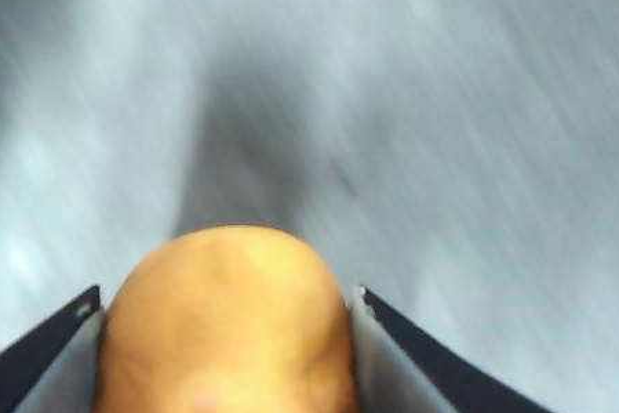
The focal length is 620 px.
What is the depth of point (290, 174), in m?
0.161
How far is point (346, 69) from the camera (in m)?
0.158
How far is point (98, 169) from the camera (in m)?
0.168
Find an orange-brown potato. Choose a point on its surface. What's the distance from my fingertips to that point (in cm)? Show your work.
Where the fingertips would meet: pixel (226, 303), depth ≈ 13.4 cm
Orange-brown potato: pixel (226, 358), depth ≈ 10.0 cm
Ahead = object depth − fingertip depth = 10.0 − 13.4 = -3.4 cm
Right of the fingertips ≈ 0.0 cm
Down from the fingertips ≈ 0.2 cm
Total distance = √(ahead² + right² + down²) = √((-3.4)² + 0.0² + 0.2²) = 3.4 cm
